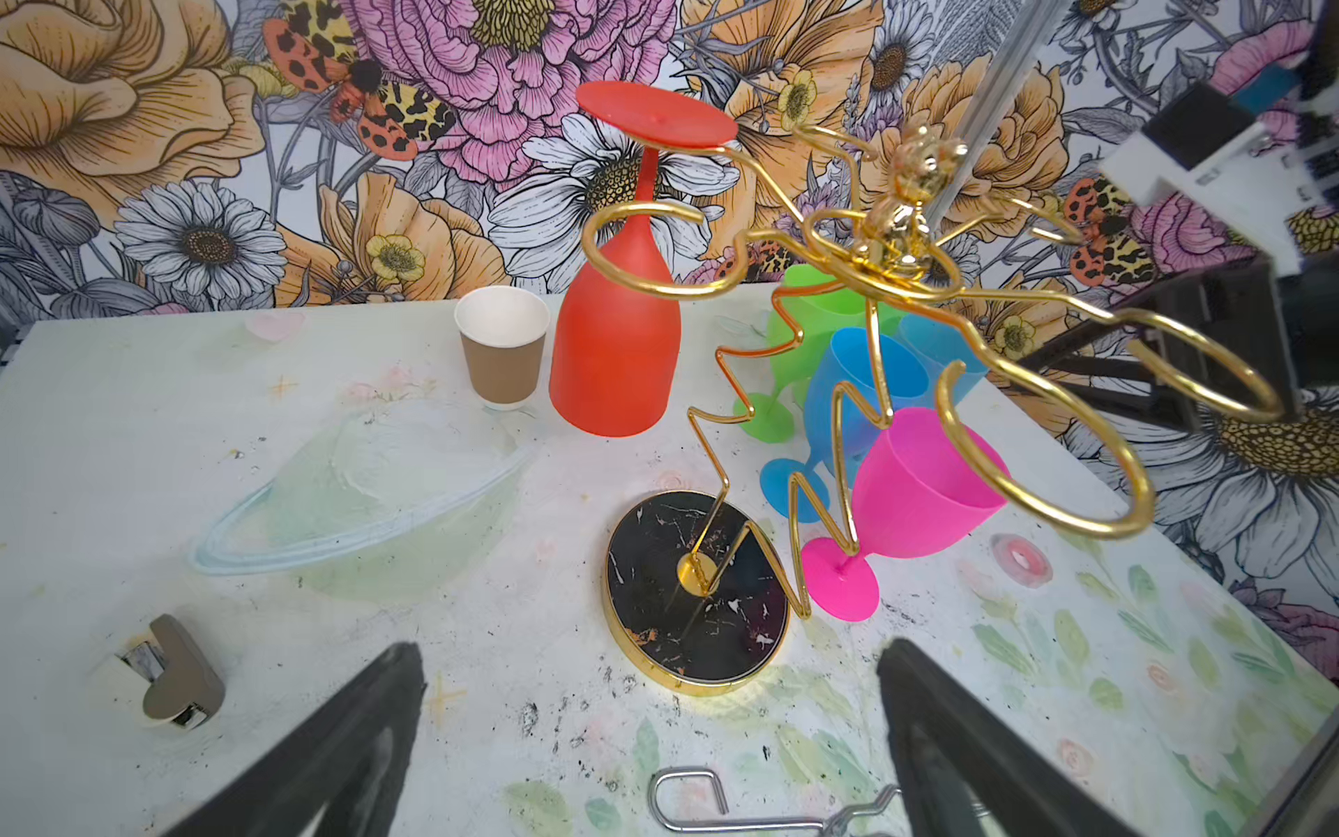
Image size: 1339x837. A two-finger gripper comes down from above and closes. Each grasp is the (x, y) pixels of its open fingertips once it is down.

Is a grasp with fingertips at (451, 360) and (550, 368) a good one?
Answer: Yes

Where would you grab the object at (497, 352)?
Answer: [[451, 345], [547, 364]]

